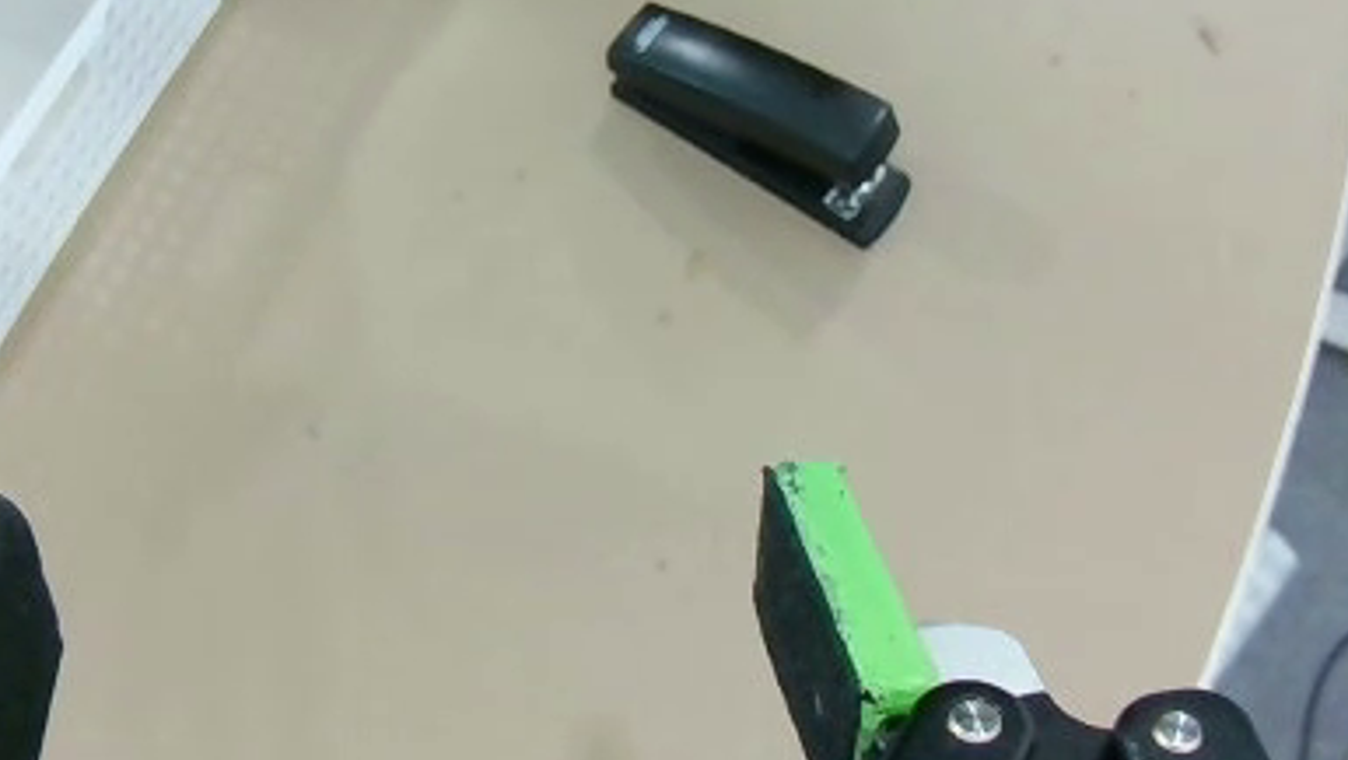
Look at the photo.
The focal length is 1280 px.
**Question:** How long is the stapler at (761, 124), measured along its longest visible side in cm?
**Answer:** About 11.8 centimetres

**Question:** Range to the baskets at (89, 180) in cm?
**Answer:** About 52.1 centimetres

